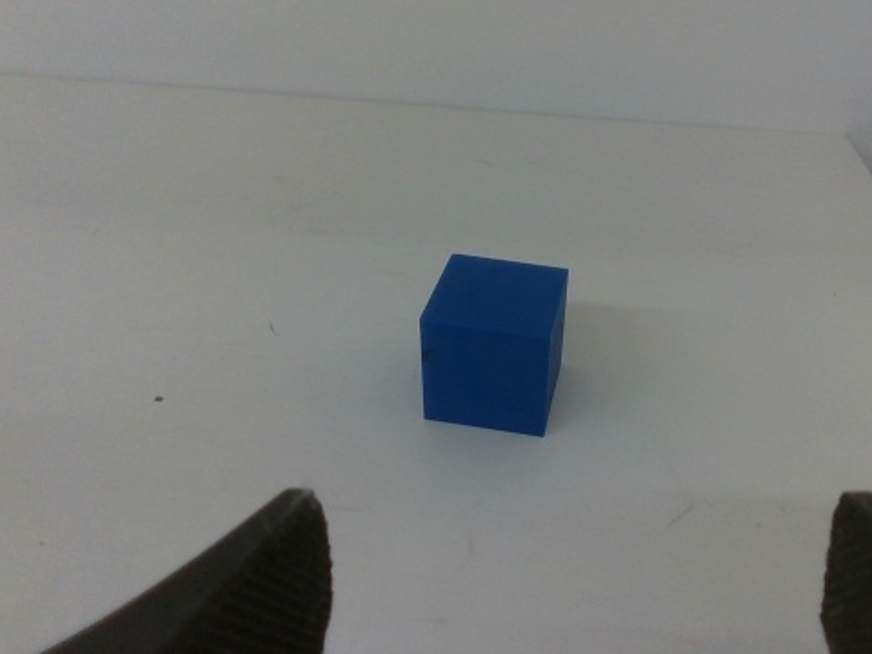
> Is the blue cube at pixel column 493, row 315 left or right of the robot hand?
Left.
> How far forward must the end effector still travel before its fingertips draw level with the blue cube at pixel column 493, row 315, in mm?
About 187 mm.
